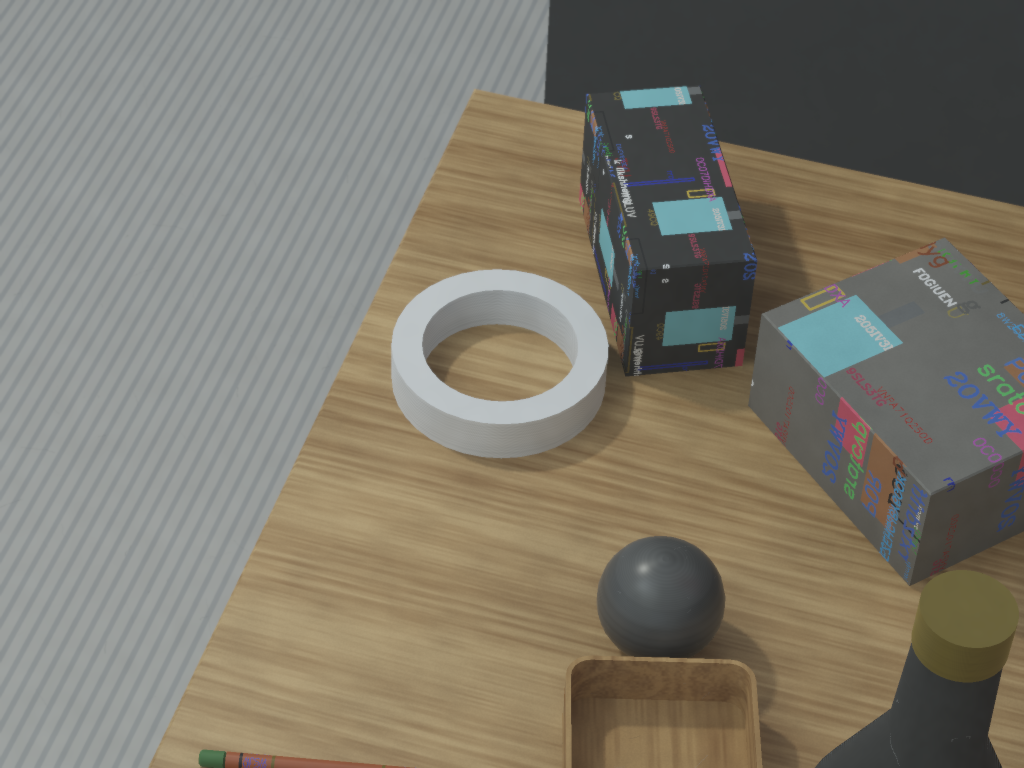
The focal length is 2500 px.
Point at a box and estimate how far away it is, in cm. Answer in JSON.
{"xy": [904, 404], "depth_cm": 113.8}
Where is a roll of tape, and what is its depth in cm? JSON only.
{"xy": [499, 419], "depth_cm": 117.9}
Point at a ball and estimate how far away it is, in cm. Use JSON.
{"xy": [660, 598], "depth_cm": 107.3}
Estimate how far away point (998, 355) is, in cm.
116.2
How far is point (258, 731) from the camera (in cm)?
108.0
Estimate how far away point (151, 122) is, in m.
2.532
